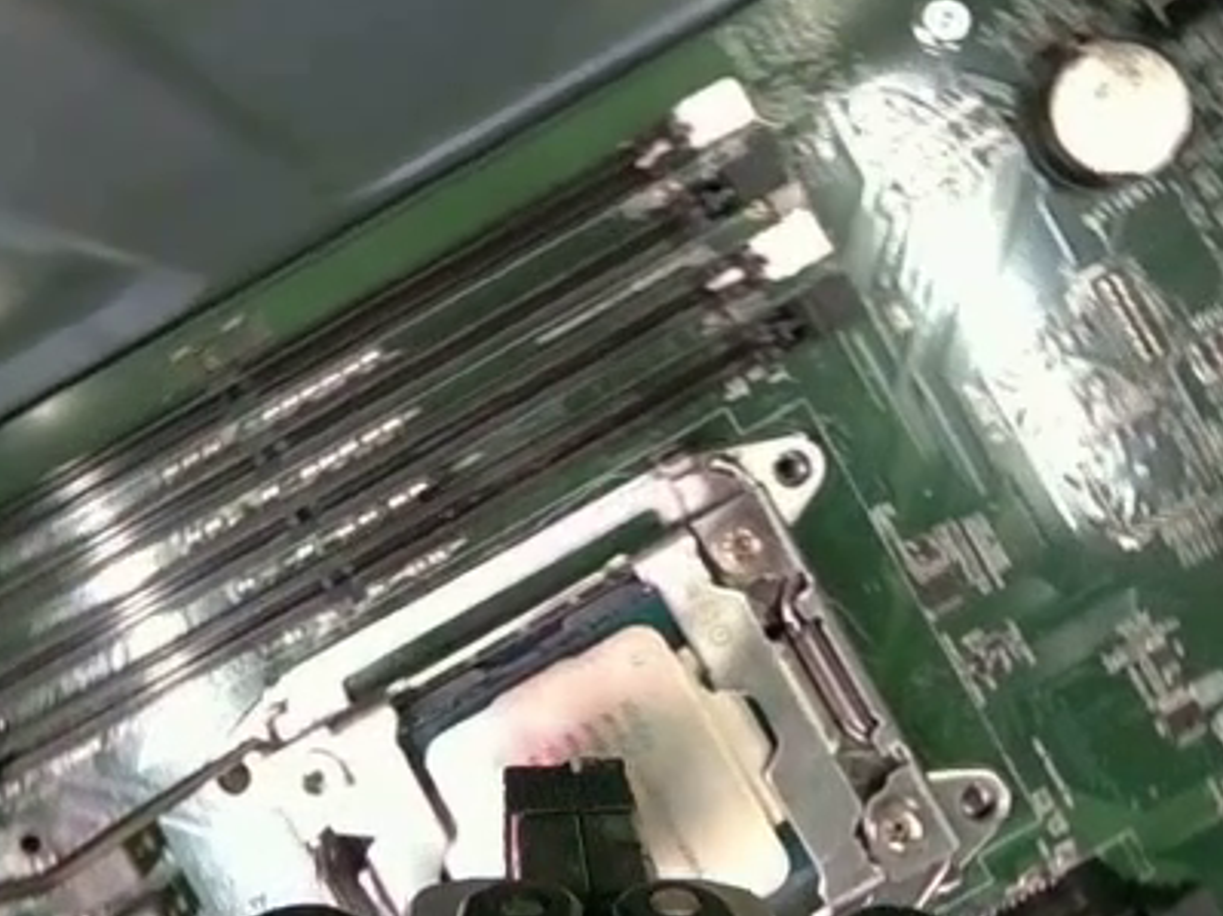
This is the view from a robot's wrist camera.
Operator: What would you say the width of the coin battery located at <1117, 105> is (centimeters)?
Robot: ~2.2 centimeters
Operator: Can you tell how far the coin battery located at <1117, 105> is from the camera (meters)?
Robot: ~0.173 meters
